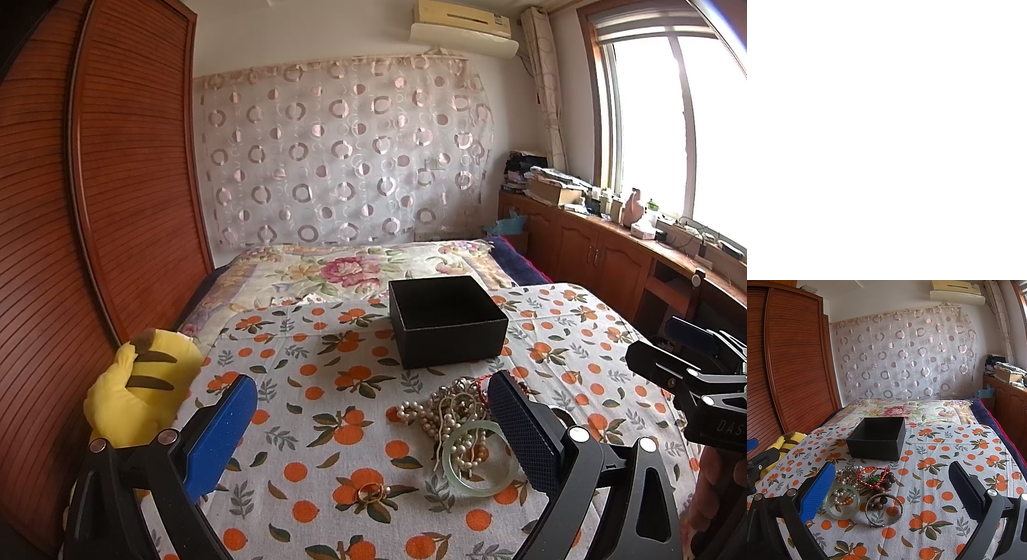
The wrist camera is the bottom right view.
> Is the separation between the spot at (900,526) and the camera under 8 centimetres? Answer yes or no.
no
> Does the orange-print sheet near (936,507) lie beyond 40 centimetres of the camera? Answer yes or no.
no
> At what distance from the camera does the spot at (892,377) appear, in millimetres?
roughly 2153 millimetres
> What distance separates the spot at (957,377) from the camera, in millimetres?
roughly 1894 millimetres
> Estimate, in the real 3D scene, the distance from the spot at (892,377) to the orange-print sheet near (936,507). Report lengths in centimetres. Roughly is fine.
roughly 213 centimetres
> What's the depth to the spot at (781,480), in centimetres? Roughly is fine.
roughly 27 centimetres
